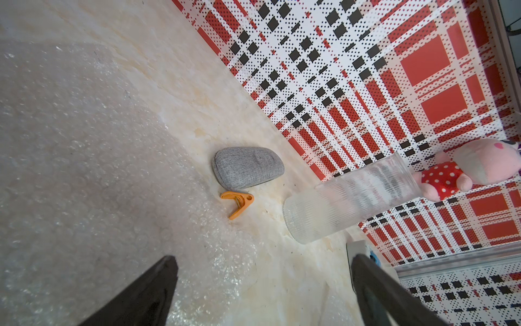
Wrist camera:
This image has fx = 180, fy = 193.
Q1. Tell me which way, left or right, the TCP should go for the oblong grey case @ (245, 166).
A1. Left.

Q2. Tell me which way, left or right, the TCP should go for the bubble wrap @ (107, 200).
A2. Left.

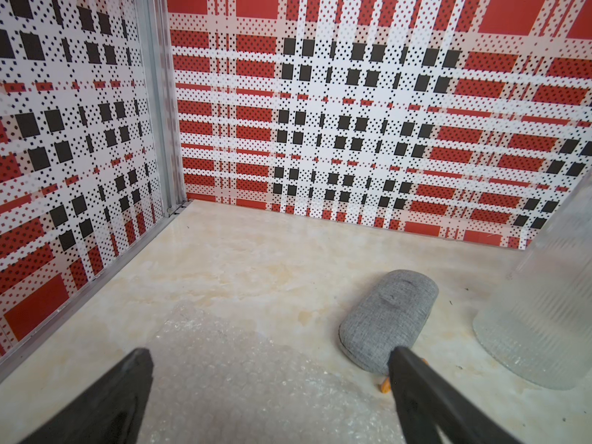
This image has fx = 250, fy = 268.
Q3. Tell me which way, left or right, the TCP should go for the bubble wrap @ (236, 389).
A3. Left.

